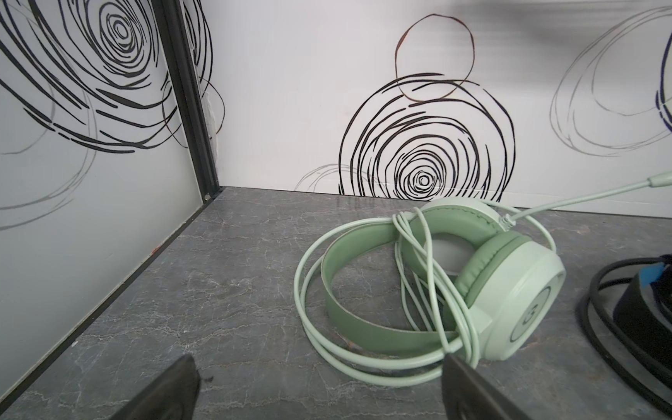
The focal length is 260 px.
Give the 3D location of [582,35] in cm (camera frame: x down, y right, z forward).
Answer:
(-23.5, 35.3, 40.2)

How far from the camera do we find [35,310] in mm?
246

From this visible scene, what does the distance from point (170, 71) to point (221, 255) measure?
317 mm

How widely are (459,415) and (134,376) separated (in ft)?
0.837

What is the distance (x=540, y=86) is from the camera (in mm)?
435

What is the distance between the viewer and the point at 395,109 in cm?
46.9

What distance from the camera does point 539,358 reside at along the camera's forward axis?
240 mm

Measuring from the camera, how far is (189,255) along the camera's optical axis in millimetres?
334

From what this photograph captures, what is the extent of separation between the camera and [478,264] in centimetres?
20.7

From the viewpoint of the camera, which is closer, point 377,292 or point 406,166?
point 377,292

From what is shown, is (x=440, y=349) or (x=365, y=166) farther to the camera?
(x=365, y=166)

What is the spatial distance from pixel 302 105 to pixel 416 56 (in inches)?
8.01

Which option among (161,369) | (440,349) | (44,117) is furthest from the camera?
(44,117)

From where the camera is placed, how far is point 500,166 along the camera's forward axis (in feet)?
1.616

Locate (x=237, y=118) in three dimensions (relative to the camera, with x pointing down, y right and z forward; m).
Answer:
(-0.166, -0.193, 0.499)

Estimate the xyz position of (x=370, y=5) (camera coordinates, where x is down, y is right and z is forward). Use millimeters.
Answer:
(-290, 51, 405)

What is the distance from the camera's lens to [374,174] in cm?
52.0

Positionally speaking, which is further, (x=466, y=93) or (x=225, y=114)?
(x=225, y=114)

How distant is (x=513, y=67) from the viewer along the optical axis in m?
0.427

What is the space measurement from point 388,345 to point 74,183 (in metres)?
0.378

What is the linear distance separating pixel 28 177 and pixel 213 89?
1.019 ft

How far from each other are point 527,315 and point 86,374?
353 millimetres

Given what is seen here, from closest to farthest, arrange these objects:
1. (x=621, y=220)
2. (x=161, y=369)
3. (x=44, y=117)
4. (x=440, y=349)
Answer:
(x=440, y=349) → (x=161, y=369) → (x=44, y=117) → (x=621, y=220)
